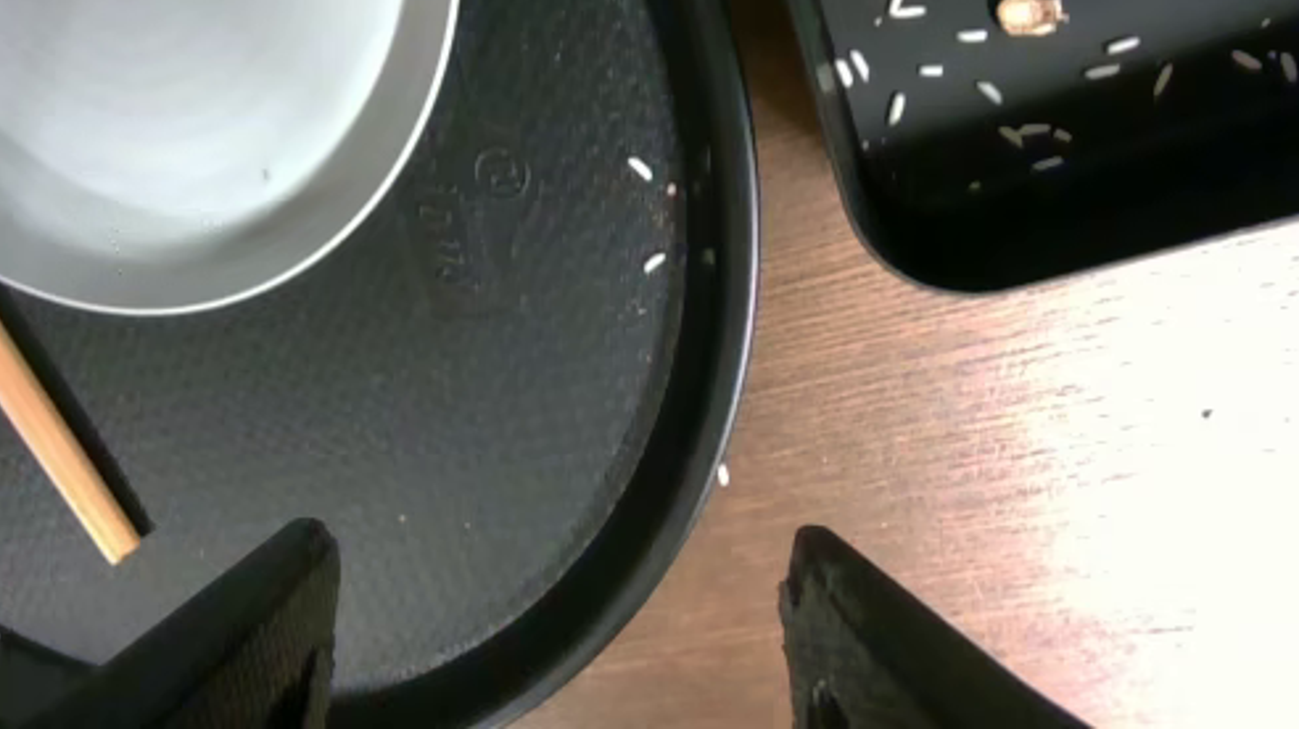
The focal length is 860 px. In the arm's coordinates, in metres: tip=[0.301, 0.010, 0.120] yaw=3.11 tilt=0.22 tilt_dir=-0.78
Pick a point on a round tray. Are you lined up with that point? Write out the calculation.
Round tray: at (508, 307)
Going straight down, the gripper lands at: (638, 254)
Offset right in the picture ≈ -0.033 m
Offset up in the picture ≈ -0.017 m
Picture right, in the arm's axes = (cos(yaw), sin(yaw)) = (cos(3.11), sin(3.11)) = (-1.000, 0.032)
Picture up, in the arm's axes = (-sin(yaw), cos(yaw)) = (-0.032, -1.000)
Move = offset right × picture right + offset up × picture up = -0.033 × (-1.000, 0.032) + (-0.017) × (-0.032, -1.000) = (0.034, 0.016) m
New position = tip + move = (0.301, 0.010) + (0.034, 0.016) = (0.335, 0.026) m
Length of the move = √(0.034² + 0.016²) = 0.038 m
Lined up (within 0.02 m)? 0.038 ≥ 0.02, so no
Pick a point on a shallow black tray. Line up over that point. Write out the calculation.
Shallow black tray: at (1091, 149)
Going straight down, the gripper lands at: (638, 254)
Offset right in the picture ≈ 0.099 m
Offset up in the picture ≈ 0.029 m
Picture right, in the arm's axes = (cos(yaw), sin(yaw)) = (cos(3.11), sin(3.11)) = (-1.000, 0.032)
Picture up, in the arm's axes = (-sin(yaw), cos(yaw)) = (-0.032, -1.000)
Move = offset right × picture right + offset up × picture up = 0.099 × (-1.000, 0.032) + 0.029 × (-0.032, -1.000) = (-0.100, -0.026) m
New position = tip + move = (0.301, 0.010) + (-0.100, -0.026) = (0.201, -0.016) m
Length of the move = √((-0.100)² + (-0.026)²) = 0.103 m
Lined up already (within 0.02 m)? 0.103 ≥ 0.02, so no
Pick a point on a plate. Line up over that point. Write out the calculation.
Plate: at (114, 17)
Going straight down, the gripper lands at: (638, 254)
Offset right in the picture ≈ -0.135 m
Offset up in the picture ≈ 0.056 m
Picture right, in the arm's axes = (cos(yaw), sin(yaw)) = (cos(3.11), sin(3.11)) = (-1.000, 0.032)
Picture up, in the arm's axes = (-sin(yaw), cos(yaw)) = (-0.032, -1.000)
Move = offset right × picture right + offset up × picture up = -0.135 × (-1.000, 0.032) + 0.056 × (-0.032, -1.000) = (0.133, -0.060) m
New position = tip + move = (0.301, 0.010) + (0.133, -0.060) = (0.434, -0.050) m
Length of the move = √(0.133² + (-0.060)²) = 0.146 m
Lined up already (within 0.02 m)? 0.146 ≥ 0.02, so no
